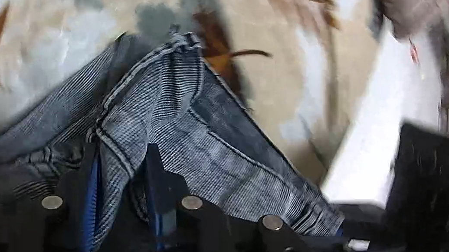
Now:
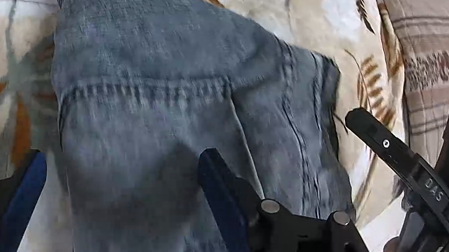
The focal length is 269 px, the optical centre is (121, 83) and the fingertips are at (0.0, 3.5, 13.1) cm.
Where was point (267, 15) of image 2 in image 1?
[41, 38]
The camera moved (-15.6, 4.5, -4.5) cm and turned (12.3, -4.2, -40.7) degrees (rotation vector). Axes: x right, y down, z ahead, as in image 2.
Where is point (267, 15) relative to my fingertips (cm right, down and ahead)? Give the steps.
Same point in image 1: (41, 38)
Lens distortion: too large to triangulate
Depth by eye ≈ 22.2 cm
Right of the camera ≈ 13.9 cm
Down from the camera ≈ -6.5 cm
Offset = (right, down, depth) - fingertips = (13.9, -6.5, 22.2) - (0.0, 3.5, 13.1) = (13.9, -10.0, 9.1) cm
Would closing now pinch that exact spot? no
